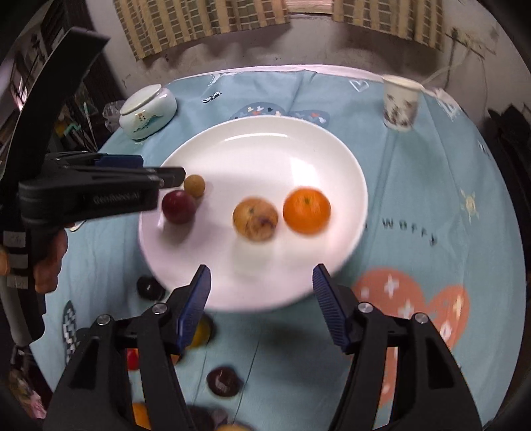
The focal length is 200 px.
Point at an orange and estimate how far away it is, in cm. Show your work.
Position in the image: (306, 215)
Edge pixels: (283, 203), (330, 218)
Span in pixels = √((330 − 283)² + (218 − 203)²) = 49 px
Actual span ≈ 4.4 cm
Depth = focal length × actual span / span in pixels = 200 × 4.4 / 49 = 18.0 cm
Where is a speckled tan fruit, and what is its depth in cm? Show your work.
Position in the image: (254, 218)
Edge pixels: (232, 214), (276, 225)
Span in pixels = √((276 − 232)² + (225 − 214)²) = 45 px
Actual span ≈ 4.1 cm
Depth = focal length × actual span / span in pixels = 200 × 4.1 / 45 = 18.2 cm
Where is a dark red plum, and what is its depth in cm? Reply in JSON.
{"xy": [178, 207], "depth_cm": 20.1}
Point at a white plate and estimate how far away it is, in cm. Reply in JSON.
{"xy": [265, 149], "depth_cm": 26.4}
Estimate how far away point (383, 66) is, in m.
0.608
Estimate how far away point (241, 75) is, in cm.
42.6
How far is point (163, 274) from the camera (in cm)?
16.9
